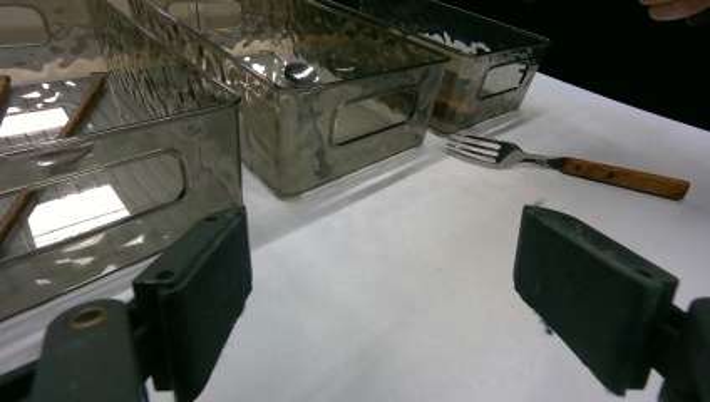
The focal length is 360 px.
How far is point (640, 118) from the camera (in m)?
0.46
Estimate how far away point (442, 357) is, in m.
0.17
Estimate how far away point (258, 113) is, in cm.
21.8
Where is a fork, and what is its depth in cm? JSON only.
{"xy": [489, 153], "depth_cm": 31.2}
